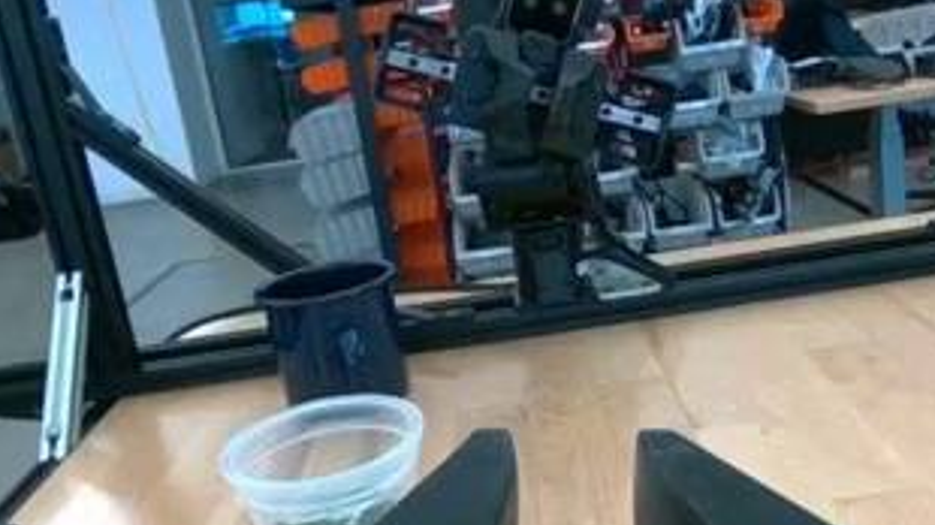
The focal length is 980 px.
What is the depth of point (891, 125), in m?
2.541
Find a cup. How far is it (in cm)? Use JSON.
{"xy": [327, 306], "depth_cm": 63.9}
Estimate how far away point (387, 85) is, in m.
0.594
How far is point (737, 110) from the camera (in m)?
2.302
